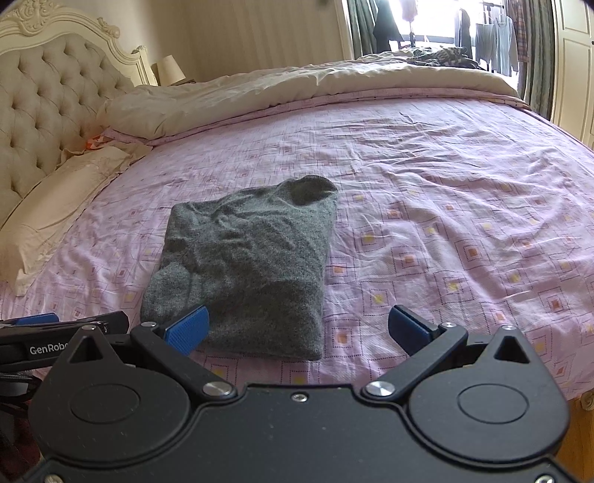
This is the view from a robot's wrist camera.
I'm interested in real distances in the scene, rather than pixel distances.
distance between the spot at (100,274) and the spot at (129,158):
68.1 cm
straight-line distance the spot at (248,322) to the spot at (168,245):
15.6 cm
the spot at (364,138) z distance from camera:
54.4 cm
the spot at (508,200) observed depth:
31.5 cm
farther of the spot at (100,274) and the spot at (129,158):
The spot at (129,158)
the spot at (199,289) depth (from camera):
26.3 cm
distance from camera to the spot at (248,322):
23.3 cm
